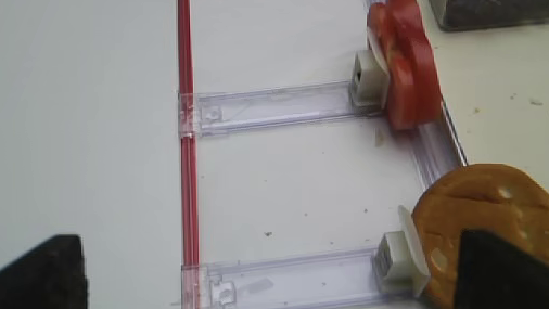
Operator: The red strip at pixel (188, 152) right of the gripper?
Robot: no
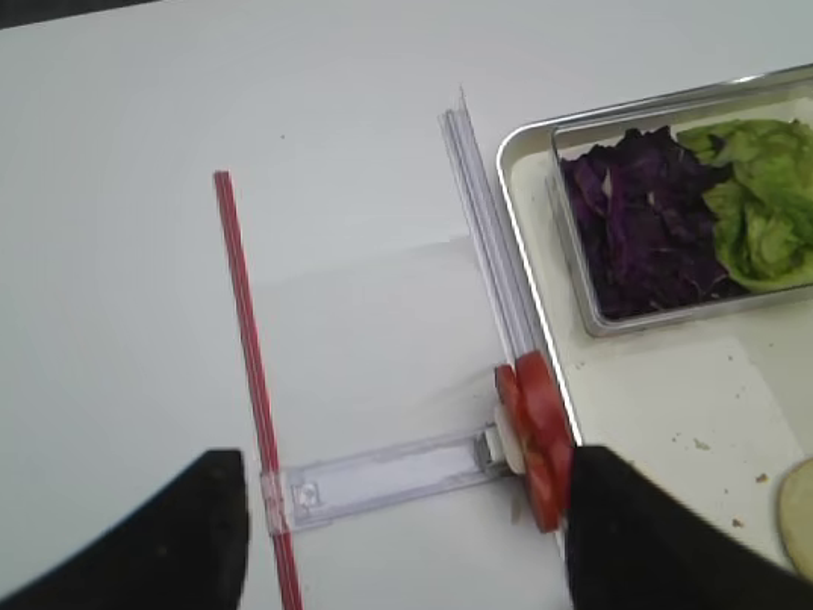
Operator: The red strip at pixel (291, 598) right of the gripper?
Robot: no
